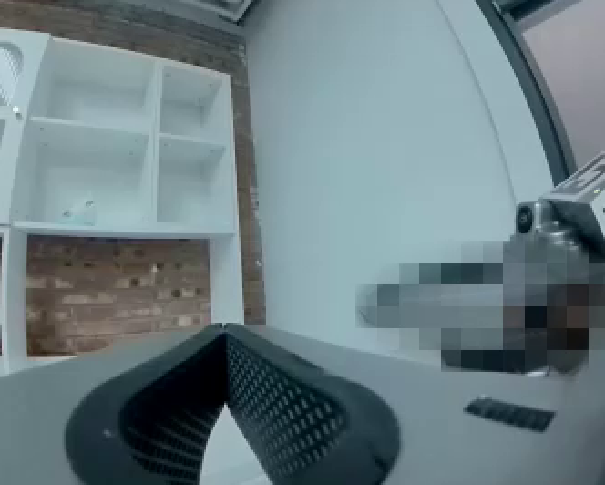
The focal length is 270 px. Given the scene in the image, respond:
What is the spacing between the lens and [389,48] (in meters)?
0.799

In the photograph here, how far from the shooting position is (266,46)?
1.226m

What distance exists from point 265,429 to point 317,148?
1082 millimetres

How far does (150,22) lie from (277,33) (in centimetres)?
69.1

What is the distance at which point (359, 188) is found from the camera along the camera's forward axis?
0.961 m

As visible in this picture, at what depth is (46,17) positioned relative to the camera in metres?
0.615

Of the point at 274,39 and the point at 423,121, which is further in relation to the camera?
the point at 274,39

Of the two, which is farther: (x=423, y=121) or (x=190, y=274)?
(x=190, y=274)

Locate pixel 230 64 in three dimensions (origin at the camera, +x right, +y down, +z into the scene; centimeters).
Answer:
(-36.8, -99.8, 130.2)

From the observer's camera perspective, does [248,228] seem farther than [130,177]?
Yes

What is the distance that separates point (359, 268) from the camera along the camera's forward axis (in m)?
0.988

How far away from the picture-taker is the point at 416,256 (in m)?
0.845

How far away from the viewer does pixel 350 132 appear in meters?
0.959

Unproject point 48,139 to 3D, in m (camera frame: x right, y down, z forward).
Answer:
(-0.806, -0.307, 0.598)

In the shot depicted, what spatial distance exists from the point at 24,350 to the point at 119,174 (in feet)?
2.336

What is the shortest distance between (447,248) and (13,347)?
1227 millimetres

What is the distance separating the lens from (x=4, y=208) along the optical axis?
1.417 ft

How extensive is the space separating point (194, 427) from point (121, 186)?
1.027 m

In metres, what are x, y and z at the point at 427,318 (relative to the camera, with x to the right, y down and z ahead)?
(0.068, 0.042, 0.153)

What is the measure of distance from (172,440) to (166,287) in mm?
1092

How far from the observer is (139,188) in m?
0.901
